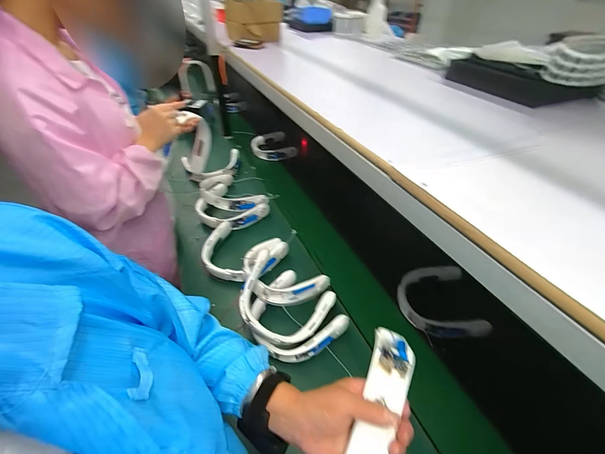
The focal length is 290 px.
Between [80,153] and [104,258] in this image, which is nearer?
[104,258]

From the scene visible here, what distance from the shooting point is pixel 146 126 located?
78.7cm

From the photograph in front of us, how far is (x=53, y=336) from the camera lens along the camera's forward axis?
190mm

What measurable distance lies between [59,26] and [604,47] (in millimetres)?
1205

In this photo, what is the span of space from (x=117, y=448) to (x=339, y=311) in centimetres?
61.8

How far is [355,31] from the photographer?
4.762ft

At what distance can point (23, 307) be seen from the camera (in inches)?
7.27

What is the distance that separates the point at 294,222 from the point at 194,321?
77.2cm

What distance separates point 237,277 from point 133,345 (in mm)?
600

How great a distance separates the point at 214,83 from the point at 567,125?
80.68 inches

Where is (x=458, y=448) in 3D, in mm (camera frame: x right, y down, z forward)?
(291, 413, 543)

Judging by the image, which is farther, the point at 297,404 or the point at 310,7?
the point at 310,7

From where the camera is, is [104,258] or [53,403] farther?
[104,258]

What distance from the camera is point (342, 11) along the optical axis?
4.953 feet

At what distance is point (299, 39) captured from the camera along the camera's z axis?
145.9 centimetres

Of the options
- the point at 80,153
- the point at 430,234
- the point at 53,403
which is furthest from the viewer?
the point at 80,153

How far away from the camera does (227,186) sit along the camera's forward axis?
1.220 m

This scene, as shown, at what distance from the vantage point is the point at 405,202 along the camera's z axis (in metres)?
0.452

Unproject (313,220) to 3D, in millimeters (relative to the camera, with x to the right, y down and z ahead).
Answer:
(43, -24, 1130)

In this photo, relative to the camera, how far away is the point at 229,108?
1.954 metres

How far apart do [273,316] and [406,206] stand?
0.491m

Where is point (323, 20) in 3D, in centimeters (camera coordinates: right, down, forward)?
(11.3, -110.4, 155.7)

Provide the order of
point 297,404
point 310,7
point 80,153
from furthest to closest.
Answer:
1. point 310,7
2. point 80,153
3. point 297,404
